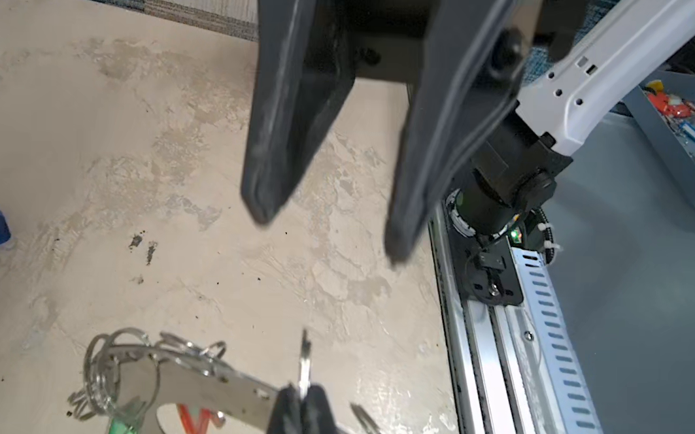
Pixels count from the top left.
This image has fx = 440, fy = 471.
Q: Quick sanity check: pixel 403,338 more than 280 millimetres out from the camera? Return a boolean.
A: true
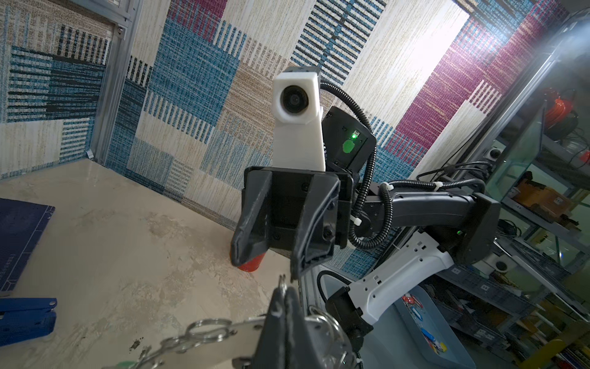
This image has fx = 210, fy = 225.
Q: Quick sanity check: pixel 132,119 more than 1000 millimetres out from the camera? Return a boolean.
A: false
